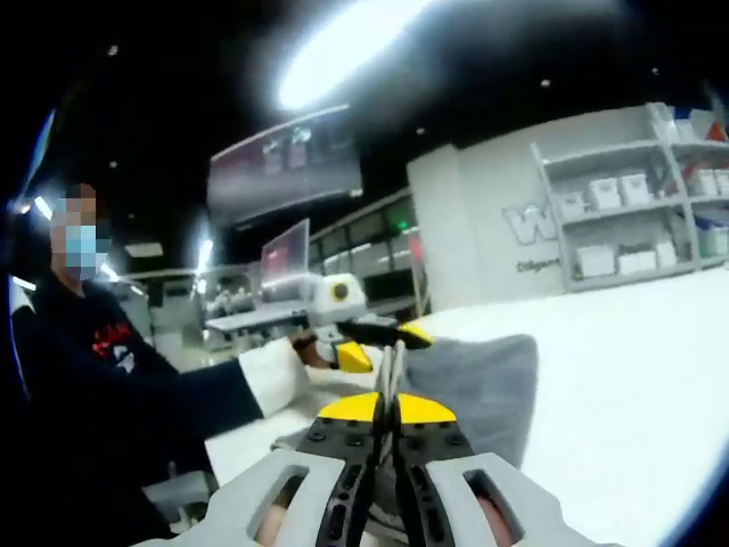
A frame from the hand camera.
what is distance of the hanging screen at (285, 163) to the camera
(Unit: inches) Number only.
=> 26.4
Answer this for the image: the spot at pixel (553, 439) closer to the camera than the monitor at (285, 260)?
=> yes
Which is closer: the spot at pixel (526, 266), the spot at pixel (419, 263)?
=> spot at pixel (526, 266)
In this picture, how far from the camera is the spot at pixel (546, 360) in inches? Number only.
=> 11.8
